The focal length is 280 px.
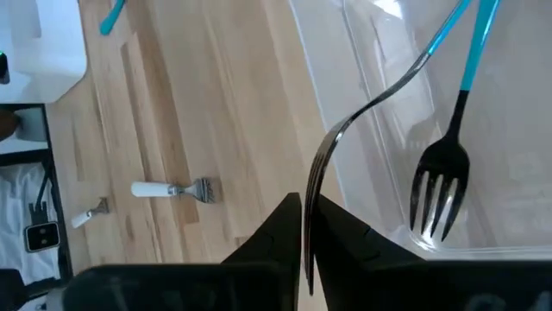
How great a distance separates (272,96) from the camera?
0.213 metres

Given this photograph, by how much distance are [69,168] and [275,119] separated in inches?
18.10

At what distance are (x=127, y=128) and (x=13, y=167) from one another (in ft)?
2.487

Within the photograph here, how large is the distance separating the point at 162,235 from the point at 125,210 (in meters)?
0.089

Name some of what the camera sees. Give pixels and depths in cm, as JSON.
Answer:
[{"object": "teal-handled fork", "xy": [398, 85], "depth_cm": 15.8}]

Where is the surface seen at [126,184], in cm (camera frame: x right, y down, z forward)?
(-20.3, 3.8, 36.4)

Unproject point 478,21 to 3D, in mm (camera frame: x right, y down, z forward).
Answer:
(95, -64, 133)

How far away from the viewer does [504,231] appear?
13.4cm

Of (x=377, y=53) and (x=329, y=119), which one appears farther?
(x=329, y=119)

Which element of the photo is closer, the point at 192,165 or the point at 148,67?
the point at 192,165

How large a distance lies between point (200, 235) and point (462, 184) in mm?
233

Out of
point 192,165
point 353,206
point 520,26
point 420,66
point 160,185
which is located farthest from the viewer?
point 160,185

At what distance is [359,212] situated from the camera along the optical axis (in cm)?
17.9

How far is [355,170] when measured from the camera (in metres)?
0.178

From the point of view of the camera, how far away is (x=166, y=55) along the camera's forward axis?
0.291m

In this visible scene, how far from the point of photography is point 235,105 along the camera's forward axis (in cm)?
23.7

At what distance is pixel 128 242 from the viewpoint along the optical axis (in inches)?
14.68

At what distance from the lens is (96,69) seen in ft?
1.294
